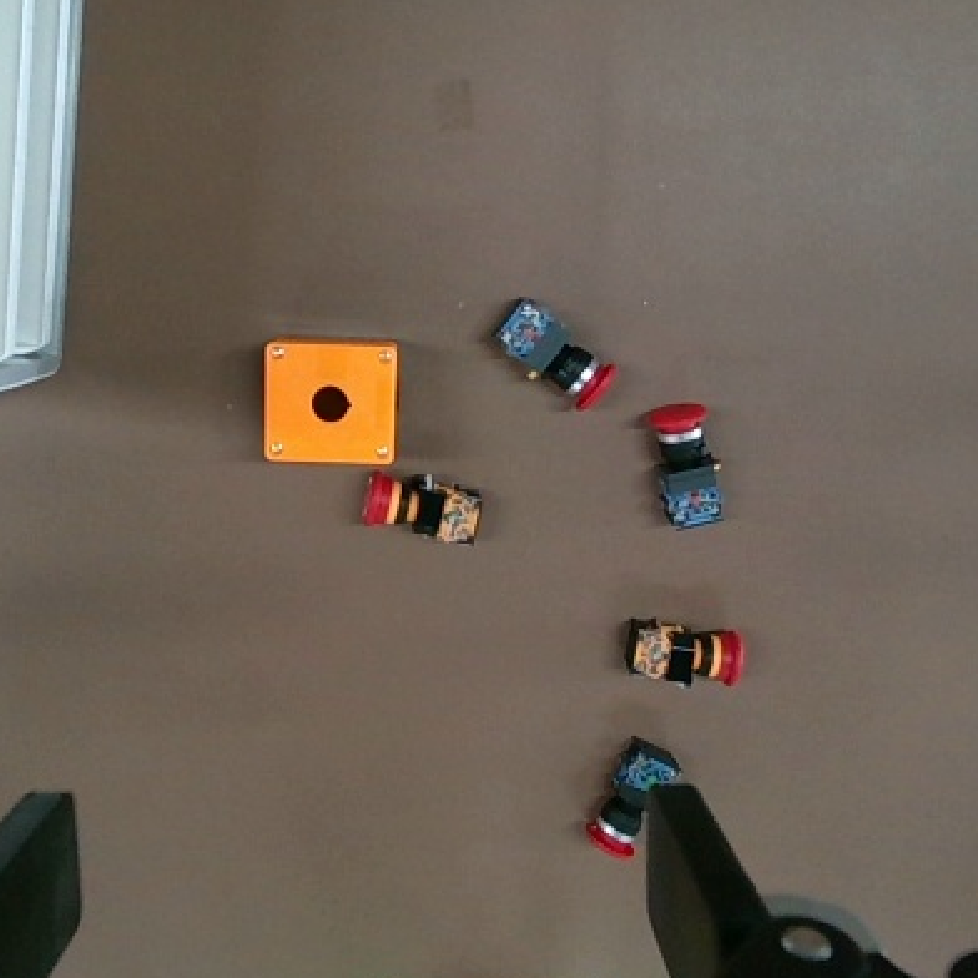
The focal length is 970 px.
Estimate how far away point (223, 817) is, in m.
0.696
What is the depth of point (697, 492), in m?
0.630
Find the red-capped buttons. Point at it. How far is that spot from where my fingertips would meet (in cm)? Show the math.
Where the fingertips would meet: pixel (368, 810), depth ≈ 16.4 cm
Red-capped buttons: pixel (684, 652), depth ≈ 65.1 cm
Forward = object depth − fingertip depth = 65.1 − 16.4 = 48.7 cm
Right of the fingertips ≈ 18.2 cm
Down from the fingertips ≈ 7.8 cm
Straight-line distance = √(forward² + right² + down²) = √(48.7² + 18.2² + 7.8²) = 52.6 cm
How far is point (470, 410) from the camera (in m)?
0.643
